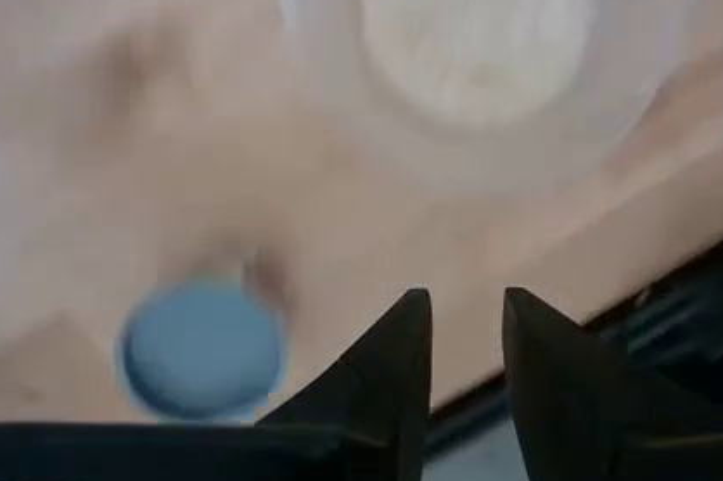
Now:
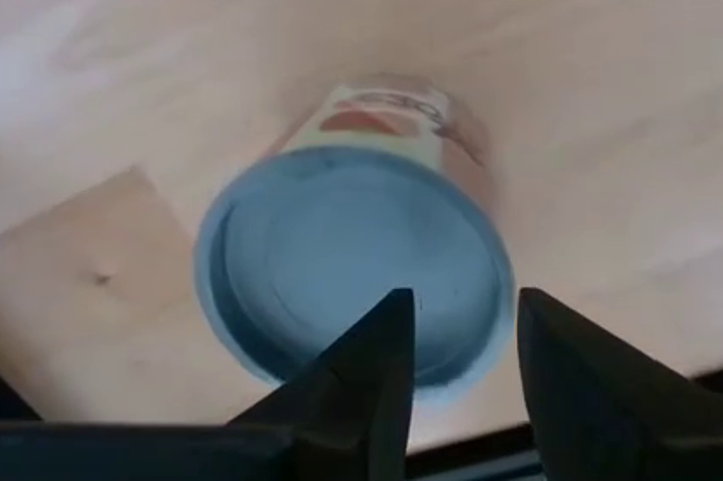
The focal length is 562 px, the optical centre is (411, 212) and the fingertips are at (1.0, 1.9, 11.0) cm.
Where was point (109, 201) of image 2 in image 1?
[41, 337]
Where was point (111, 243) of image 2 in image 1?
[43, 368]
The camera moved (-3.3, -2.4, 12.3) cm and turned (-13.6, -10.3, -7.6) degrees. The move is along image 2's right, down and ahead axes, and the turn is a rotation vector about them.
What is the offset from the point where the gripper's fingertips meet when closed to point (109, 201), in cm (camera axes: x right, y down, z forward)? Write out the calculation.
Same point in image 1: (41, 337)
Lens distortion: small
Without the rotation = (41, 337) rotated by (13.6, 10.3, 7.6) degrees = (172, 158)
Parallax in x = 172 - 109 = 63 px
Pixels from centre = 172 - 411 = -239 px
Depth = (focal length × move right - pixels from centre × move ahead) / parallax = (562 × (-3.3) - (-239) × 12.3) / 63 = (-1854.6 - (-2939.7)) / 63 = 1085.1 / 63 = 17.2 cm
Right of the camera = (x - centre x) × depth / focal length = (109 - 411) × 17.2 / 562 = -9.2 cm
Down from the camera = (y - centre y) × depth / focal length = (201 - 212) × 17.2 / 562 = -0.3 cm
From the fingertips = (right, down, depth) - fingertips = (-9.2, -0.3, 17.2) - (1.0, 1.9, 11.0) = (-10.2, -2.2, 6.2) cm
If I closed now, would that point be between the fingertips? no
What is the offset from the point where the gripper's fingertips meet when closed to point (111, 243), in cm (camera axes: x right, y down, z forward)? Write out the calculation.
Same point in image 1: (43, 368)
Lens distortion: too large to triangulate
Estimated depth ≈ 18.6 cm
Right of the camera = (x - centre x) × depth / focal length = (111 - 411) × 18.6 / 562 = -9.9 cm
Down from the camera = (y - centre y) × depth / focal length = (243 - 212) × 18.6 / 562 = 1.0 cm
From the fingertips = (right, down, depth) - fingertips = (-9.9, 1.0, 18.6) - (1.0, 1.9, 11.0) = (-10.9, -0.9, 7.6) cm
If I closed now, would that point be between the fingertips? no
